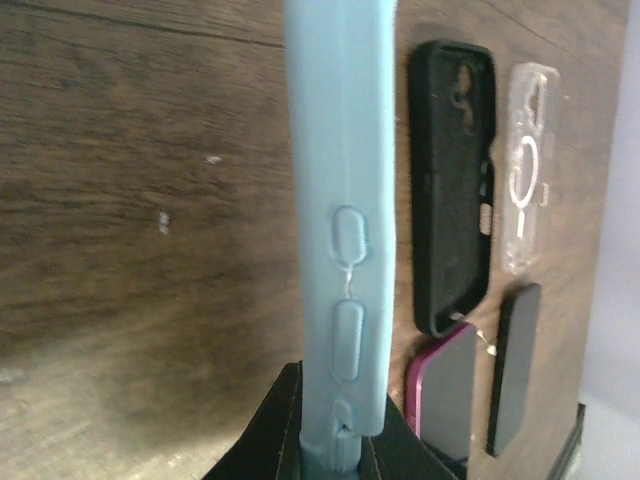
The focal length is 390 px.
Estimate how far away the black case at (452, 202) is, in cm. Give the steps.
Real size ≈ 15.4 cm
Edge pixels: (452, 42), (452, 330)
Size in the image = 330 - 42 = 288 px
Distance from the camera = focal length · real size / size in the image = 390 · 15.4 / 288 = 20.9 cm
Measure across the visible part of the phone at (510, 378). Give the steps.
Real size ≈ 14.9 cm
Edge pixels: (501, 452), (523, 287)
Size in the image = √((523 - 501)² + (452 - 287)²) = 166 px
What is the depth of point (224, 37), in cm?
11.3
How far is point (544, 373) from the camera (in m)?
0.451
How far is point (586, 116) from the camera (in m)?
0.435
